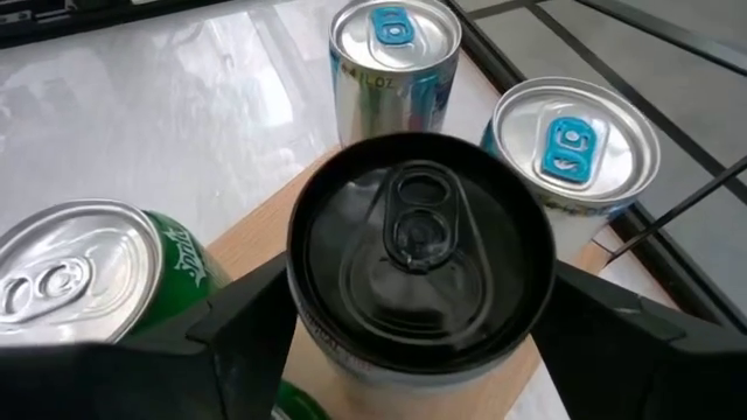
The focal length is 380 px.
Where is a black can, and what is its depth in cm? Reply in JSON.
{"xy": [421, 251], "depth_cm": 8.8}
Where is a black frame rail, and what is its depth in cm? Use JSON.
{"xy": [689, 285], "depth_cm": 27.4}
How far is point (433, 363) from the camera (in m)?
0.080
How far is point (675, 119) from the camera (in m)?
1.526
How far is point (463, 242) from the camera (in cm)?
9.2
